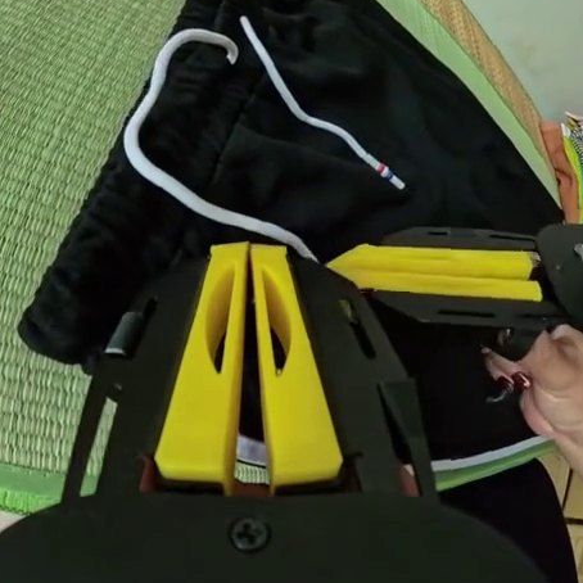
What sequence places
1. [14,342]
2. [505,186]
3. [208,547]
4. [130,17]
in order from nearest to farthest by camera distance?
[208,547] → [14,342] → [130,17] → [505,186]

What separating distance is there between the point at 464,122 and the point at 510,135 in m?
0.428

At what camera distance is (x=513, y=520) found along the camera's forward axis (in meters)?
0.536

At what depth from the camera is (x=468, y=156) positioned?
1.583ft

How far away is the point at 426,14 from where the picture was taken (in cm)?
60.4

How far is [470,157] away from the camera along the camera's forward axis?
0.491 meters

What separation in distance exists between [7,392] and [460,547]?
20.2cm

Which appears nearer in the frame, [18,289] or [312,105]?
[18,289]

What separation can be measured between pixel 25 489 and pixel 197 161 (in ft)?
0.720

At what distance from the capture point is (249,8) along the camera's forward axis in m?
0.256

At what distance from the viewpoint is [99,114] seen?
199 millimetres

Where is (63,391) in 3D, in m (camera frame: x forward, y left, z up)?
(0.168, 0.122, -0.057)

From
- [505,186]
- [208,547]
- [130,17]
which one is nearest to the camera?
[208,547]

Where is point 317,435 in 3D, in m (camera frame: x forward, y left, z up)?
(0.071, -0.006, -0.029)

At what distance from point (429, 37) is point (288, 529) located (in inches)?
31.31

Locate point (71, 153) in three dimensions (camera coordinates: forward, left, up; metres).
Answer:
(0.185, 0.135, 0.084)

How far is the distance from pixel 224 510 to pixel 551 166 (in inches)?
59.00

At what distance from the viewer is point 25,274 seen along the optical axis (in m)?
0.162

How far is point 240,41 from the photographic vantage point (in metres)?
0.245

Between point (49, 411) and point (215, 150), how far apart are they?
0.615 feet

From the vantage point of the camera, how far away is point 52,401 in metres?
0.163

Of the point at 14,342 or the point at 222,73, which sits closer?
the point at 14,342
